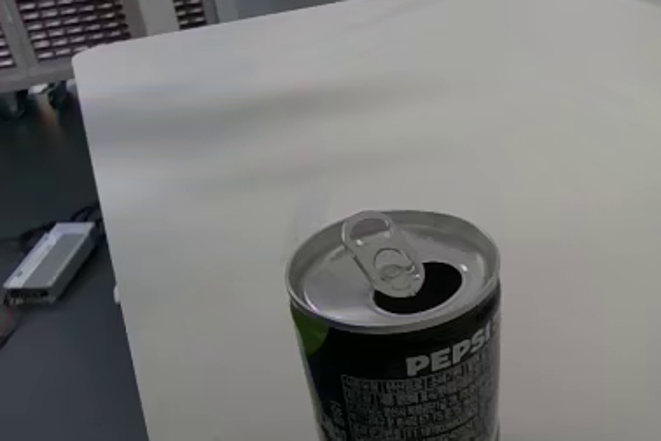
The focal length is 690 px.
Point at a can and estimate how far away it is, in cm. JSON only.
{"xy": [397, 342], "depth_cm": 14.7}
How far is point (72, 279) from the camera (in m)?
2.044
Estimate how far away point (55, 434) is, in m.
1.523
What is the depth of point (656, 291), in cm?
32.4
